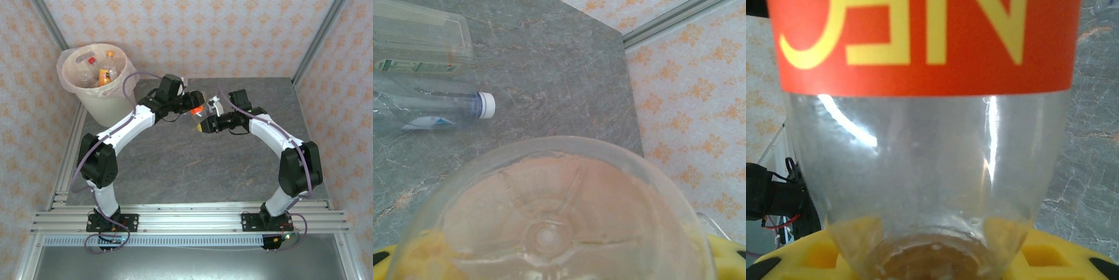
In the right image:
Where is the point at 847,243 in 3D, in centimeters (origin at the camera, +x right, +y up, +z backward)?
(-2.0, -2.5, -6.1)

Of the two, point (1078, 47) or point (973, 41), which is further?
point (1078, 47)

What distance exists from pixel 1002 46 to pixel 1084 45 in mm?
257

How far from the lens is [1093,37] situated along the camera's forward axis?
0.812ft

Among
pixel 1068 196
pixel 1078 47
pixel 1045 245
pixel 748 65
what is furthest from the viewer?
pixel 748 65

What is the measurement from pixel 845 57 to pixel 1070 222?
0.231 metres

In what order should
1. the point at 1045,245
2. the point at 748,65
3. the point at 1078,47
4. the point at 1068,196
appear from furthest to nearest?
the point at 748,65 → the point at 1078,47 → the point at 1068,196 → the point at 1045,245

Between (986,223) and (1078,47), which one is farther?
(1078,47)

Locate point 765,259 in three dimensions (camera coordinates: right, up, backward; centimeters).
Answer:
(-4.2, -3.0, -6.4)

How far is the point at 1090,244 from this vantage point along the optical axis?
0.203 meters

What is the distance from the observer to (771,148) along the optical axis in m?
0.716

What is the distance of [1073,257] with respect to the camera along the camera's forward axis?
2.54 inches

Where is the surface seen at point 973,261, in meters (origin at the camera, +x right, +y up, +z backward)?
(0.009, -0.027, -0.056)

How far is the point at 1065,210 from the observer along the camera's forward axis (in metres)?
0.221

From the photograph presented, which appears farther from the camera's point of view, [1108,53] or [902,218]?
[1108,53]

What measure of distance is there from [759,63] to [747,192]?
1.115ft

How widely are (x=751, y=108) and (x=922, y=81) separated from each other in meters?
0.770

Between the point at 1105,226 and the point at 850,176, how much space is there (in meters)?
0.218

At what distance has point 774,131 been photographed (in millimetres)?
725

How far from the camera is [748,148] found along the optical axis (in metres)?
0.716

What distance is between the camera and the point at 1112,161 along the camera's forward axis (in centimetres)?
20.9

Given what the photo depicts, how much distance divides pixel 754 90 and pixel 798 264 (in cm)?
72.1

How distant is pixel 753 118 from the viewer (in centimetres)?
67.3
